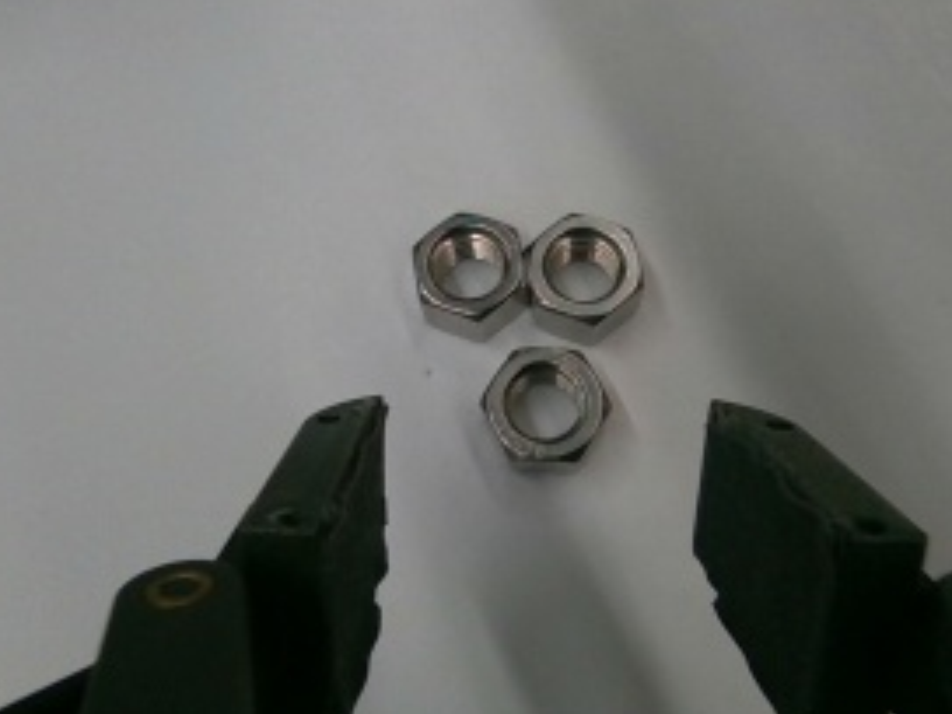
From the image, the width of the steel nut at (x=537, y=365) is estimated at 2.3 cm.
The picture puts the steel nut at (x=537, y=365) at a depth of 14.3 cm.
